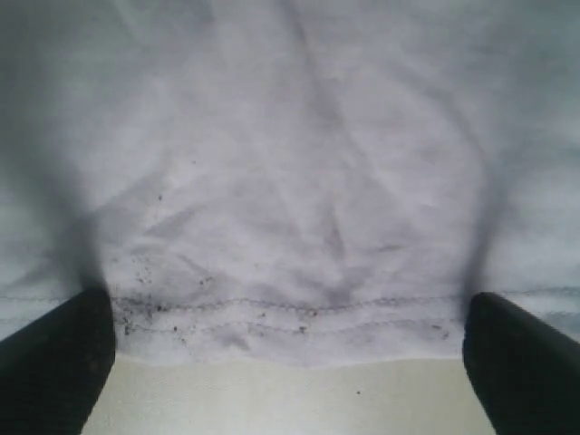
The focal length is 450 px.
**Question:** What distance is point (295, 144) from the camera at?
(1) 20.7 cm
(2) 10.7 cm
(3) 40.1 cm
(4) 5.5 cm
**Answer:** (2) 10.7 cm

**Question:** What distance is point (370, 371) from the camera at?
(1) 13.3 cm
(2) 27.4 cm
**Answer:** (1) 13.3 cm

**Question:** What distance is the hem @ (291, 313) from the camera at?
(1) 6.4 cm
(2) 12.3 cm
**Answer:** (2) 12.3 cm

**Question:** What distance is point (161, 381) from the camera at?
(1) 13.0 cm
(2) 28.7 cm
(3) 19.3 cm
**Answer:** (1) 13.0 cm

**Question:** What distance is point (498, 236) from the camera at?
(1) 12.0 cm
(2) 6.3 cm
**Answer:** (1) 12.0 cm

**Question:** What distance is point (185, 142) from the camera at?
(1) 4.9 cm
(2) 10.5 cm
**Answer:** (2) 10.5 cm

